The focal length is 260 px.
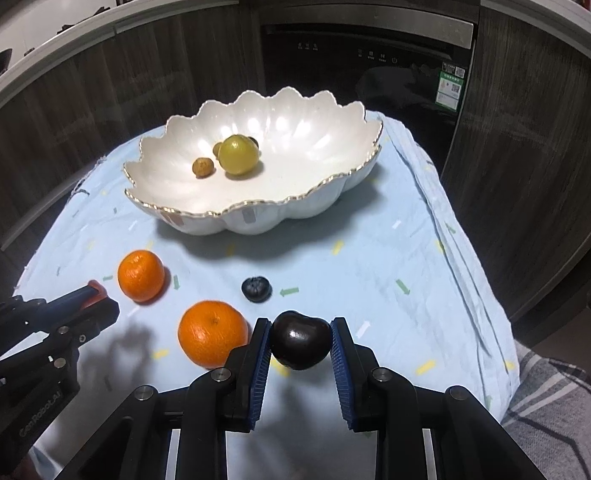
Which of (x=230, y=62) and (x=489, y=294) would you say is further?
(x=230, y=62)

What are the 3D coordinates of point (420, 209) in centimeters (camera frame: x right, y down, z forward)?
(12.8, -3.3, 24.7)

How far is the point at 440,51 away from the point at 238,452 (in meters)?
0.56

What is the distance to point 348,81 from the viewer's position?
49.9cm

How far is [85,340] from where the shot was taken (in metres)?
0.11

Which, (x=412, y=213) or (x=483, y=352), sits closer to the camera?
(x=483, y=352)

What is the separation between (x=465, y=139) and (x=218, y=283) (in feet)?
1.49

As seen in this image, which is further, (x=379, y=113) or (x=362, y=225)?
(x=379, y=113)

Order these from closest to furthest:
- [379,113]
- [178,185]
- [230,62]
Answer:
[178,185], [379,113], [230,62]

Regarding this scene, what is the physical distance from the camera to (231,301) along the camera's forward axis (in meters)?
0.20

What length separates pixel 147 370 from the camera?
0.16 meters

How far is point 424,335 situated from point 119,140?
0.79 metres

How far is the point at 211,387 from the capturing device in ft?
0.22

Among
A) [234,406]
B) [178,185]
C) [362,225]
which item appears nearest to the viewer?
[234,406]

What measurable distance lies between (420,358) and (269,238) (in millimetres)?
162

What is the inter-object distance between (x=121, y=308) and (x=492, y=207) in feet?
1.89

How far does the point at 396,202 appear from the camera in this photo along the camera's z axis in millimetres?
258

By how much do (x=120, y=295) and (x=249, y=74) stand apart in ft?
2.51

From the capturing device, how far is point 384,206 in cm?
25.5

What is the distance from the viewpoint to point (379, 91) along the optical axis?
45.7 cm

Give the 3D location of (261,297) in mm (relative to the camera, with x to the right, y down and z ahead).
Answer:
(-25, 43, 191)

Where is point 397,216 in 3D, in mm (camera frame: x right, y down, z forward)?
(101, -24, 244)

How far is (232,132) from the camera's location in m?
0.36
